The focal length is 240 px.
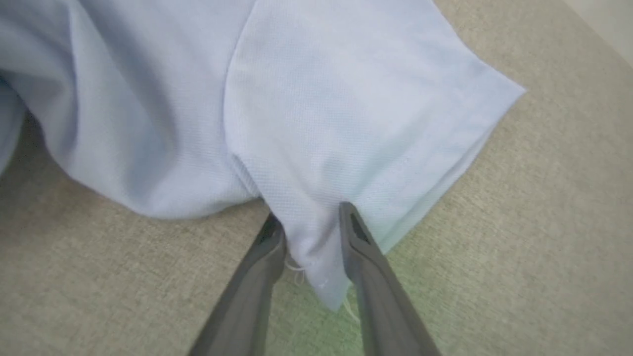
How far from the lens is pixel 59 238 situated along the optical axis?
84 millimetres

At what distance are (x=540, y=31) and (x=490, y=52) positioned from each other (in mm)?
66

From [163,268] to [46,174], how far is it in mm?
57

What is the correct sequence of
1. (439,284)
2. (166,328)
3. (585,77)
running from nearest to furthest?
1. (166,328)
2. (439,284)
3. (585,77)

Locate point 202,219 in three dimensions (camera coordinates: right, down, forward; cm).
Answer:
(-4.4, 1.7, 9.5)

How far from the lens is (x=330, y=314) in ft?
0.328

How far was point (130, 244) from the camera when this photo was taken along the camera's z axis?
0.289 ft

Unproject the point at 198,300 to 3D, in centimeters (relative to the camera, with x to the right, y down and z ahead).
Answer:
(-4.4, 4.7, 9.1)

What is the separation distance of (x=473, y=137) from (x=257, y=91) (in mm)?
101

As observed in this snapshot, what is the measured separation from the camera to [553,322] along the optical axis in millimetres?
122

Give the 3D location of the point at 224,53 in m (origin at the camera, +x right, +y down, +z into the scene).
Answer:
(-0.037, -0.051, 0.100)

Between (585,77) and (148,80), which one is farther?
(585,77)

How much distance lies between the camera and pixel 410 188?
0.342 ft

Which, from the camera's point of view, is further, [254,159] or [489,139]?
[489,139]

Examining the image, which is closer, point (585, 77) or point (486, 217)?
point (486, 217)

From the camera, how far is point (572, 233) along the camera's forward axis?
135 millimetres

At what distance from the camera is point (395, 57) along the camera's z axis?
0.115 metres

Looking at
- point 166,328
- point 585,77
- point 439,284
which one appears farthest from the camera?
point 585,77

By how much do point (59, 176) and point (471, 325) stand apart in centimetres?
18.5

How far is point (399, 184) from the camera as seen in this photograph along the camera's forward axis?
0.104 meters

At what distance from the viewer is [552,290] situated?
0.125m

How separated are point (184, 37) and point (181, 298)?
0.103 meters

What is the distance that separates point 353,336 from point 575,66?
0.242 metres
